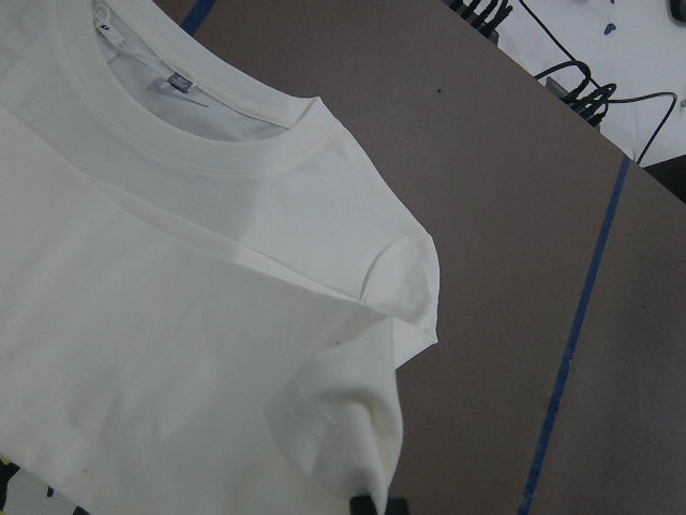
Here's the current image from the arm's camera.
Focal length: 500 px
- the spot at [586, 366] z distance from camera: 445 millimeters
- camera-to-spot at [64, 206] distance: 295 millimeters
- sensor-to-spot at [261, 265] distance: 338 millimeters
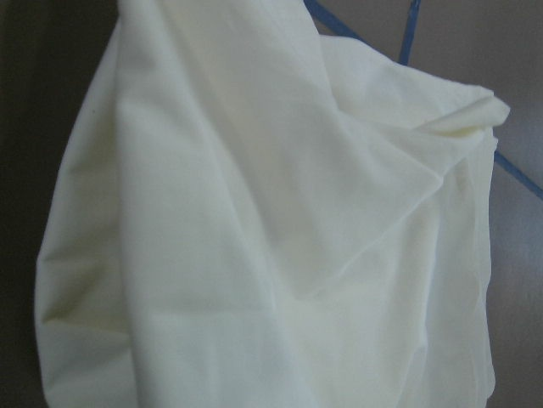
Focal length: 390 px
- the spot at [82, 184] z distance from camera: 152 millimeters
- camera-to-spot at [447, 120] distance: 289 millimeters
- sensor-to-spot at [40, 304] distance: 145 millimeters
